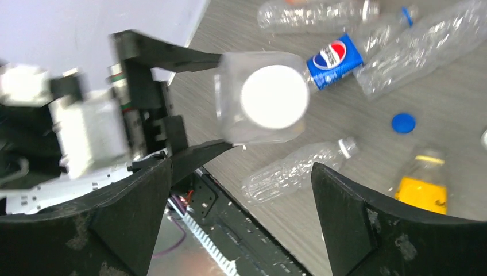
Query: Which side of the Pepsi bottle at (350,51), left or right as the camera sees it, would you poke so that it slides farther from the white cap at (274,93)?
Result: left
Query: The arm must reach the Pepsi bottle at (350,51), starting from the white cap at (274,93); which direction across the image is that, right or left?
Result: right
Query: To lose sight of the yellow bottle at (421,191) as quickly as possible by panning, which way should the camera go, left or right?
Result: left
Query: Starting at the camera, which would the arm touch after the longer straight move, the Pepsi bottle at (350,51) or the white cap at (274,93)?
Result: the Pepsi bottle
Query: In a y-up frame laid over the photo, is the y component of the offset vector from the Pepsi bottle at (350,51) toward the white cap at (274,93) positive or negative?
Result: negative
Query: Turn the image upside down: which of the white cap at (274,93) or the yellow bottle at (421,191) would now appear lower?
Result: the white cap
